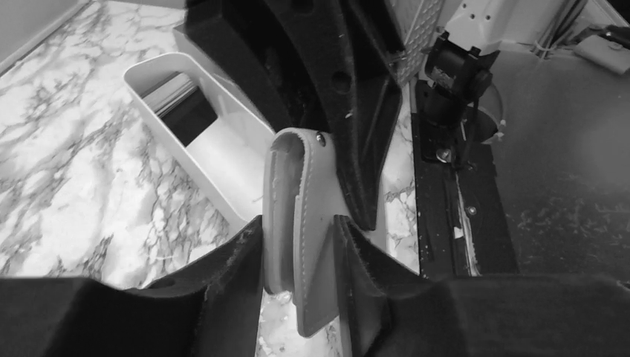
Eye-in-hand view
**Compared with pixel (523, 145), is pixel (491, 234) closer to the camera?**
yep

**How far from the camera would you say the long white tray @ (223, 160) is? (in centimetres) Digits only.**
46.8

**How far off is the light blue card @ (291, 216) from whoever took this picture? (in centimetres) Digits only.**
13.0

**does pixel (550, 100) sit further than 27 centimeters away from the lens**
yep

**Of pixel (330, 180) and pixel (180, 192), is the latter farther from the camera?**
yep

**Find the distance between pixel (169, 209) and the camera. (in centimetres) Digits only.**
41.4

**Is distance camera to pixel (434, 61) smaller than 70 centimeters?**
yep

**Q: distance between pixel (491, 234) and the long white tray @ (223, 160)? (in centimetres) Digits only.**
38.3

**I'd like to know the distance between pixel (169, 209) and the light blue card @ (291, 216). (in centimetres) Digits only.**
33.8

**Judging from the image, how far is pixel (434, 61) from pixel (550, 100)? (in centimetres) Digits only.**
31.9

